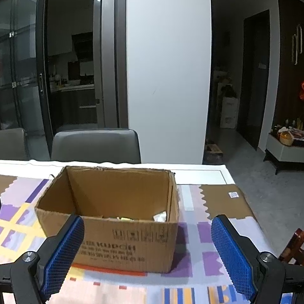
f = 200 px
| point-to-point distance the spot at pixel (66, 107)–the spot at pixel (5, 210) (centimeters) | 329.9 |
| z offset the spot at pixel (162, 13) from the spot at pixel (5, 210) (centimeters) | 65.5 |
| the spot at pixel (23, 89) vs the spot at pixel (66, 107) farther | spot at pixel (66, 107) |
